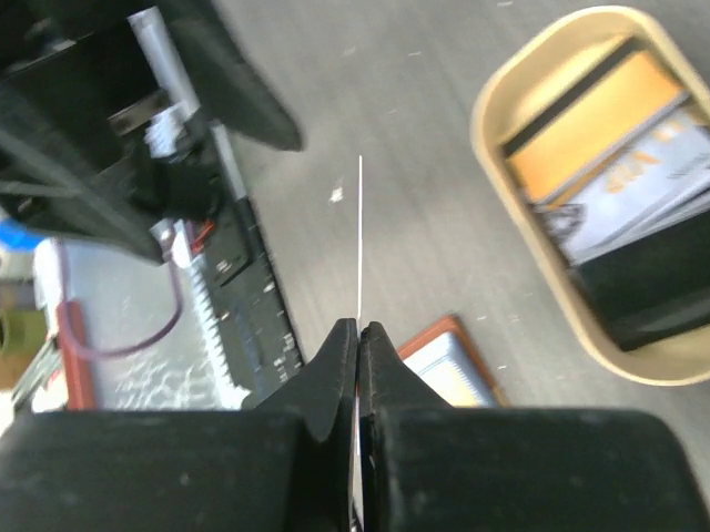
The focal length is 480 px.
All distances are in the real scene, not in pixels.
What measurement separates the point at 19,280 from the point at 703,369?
12.066 ft

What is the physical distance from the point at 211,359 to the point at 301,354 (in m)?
0.138

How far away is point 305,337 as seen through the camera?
0.434 meters

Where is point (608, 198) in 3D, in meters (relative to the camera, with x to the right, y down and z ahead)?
(0.134, -0.035, 0.250)

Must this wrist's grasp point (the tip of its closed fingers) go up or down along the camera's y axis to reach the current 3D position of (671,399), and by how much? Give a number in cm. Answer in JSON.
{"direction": "down", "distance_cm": 5.1}

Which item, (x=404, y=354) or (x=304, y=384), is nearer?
(x=304, y=384)

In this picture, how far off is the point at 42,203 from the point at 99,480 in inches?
7.86

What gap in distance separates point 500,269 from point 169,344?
1.419 feet

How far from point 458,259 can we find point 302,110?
0.214 meters

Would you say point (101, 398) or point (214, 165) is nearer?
point (214, 165)

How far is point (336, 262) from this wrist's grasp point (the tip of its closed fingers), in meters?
0.263

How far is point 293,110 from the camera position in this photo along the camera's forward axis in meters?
0.451

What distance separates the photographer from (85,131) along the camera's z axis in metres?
0.206

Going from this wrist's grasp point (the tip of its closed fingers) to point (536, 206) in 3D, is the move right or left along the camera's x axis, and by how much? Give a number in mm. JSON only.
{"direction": "right", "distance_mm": 103}

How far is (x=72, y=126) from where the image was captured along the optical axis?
0.201m

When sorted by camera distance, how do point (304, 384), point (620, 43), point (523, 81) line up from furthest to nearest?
point (523, 81)
point (620, 43)
point (304, 384)

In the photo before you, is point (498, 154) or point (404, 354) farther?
point (404, 354)

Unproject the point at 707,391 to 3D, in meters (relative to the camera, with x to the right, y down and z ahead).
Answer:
(0.181, 0.065, 0.238)

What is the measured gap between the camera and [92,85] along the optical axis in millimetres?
205

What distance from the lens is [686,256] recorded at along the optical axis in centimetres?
22.7

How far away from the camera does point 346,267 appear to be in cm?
40.3

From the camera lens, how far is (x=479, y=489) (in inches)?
1.19

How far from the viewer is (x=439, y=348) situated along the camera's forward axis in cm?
32.0

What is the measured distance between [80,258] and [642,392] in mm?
799

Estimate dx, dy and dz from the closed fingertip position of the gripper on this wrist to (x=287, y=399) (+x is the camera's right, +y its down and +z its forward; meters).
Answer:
(-0.012, 0.003, -0.066)

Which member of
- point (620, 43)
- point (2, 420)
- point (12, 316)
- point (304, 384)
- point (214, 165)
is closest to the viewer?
point (304, 384)

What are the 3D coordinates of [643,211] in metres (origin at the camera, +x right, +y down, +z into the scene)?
(0.147, -0.028, 0.238)
